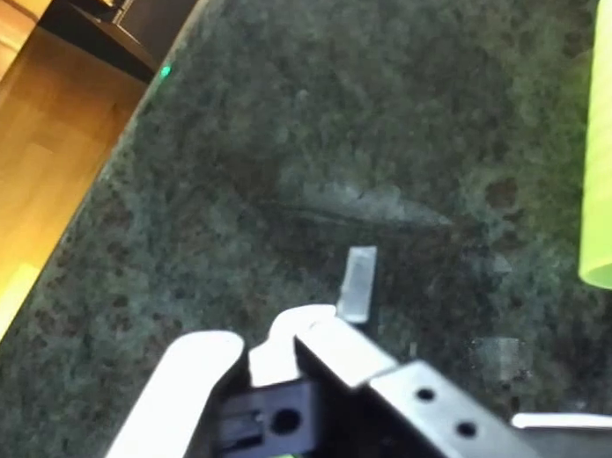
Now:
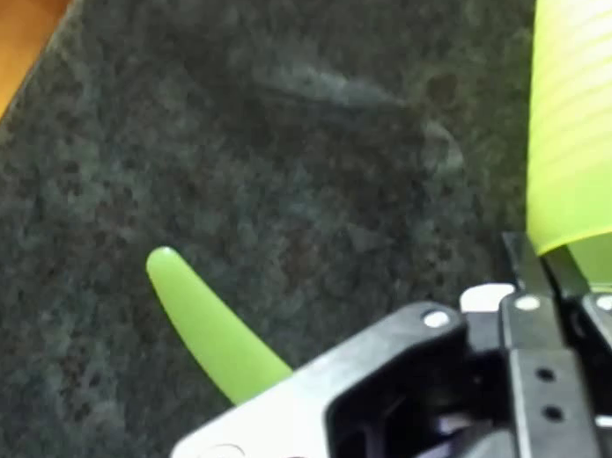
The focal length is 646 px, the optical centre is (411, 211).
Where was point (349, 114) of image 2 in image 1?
[405, 226]
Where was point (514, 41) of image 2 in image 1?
[573, 139]
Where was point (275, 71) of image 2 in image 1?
[327, 186]
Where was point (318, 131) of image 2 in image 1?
[374, 246]
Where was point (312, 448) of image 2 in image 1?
moved
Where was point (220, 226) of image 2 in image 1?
hidden
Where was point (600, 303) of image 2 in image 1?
moved
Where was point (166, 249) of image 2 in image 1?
hidden
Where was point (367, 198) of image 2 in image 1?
[430, 314]
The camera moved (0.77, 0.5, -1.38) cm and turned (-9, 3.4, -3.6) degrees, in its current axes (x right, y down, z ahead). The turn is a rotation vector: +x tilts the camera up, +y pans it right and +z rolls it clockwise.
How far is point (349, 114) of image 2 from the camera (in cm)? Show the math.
In image 1: (405, 226)
Lens distortion: small
Corrected for the turn = (405, 226) rotated by (9, -3.4, 3.6) degrees = (369, 122)
Parallax in x = 369 − 349 = 20 px
Pixels from centre = 369 − 411 = -42 px
Depth = (focal length × move right − pixels from centre × move ahead) / parallax = (646 × 0.77 − (-42) × (-1.38)) / 20 = (497.42 − 57.96) / 20 = 439.46 / 20 = 22.0 cm
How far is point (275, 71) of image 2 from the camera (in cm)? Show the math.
In image 1: (327, 186)
Lens distortion: small
Corrected for the turn = (327, 186) rotated by (9, -3.4, 3.6) degrees = (291, 76)
Parallax in x = 291 − 275 = 16 px
Pixels from centre = 291 − 411 = -120 px
Depth = (focal length × move right − pixels from centre × move ahead) / parallax = (646 × 0.77 − (-120) × (-1.38)) / 16 = (497.42 − 165.6) / 16 = 331.82 / 16 = 20.7 cm
